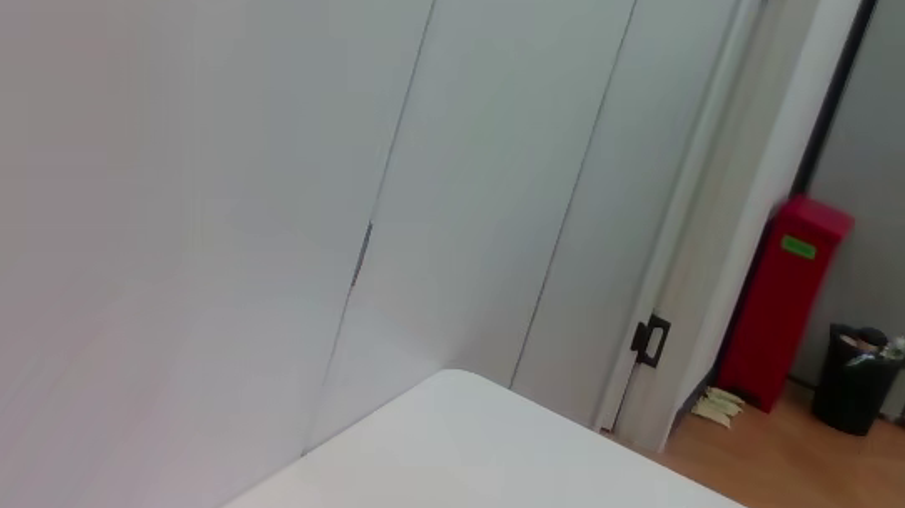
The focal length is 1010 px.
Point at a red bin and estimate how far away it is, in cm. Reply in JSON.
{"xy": [785, 294], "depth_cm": 305.4}
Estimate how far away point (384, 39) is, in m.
0.553
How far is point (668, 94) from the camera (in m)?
1.200
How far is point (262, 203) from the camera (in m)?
0.502
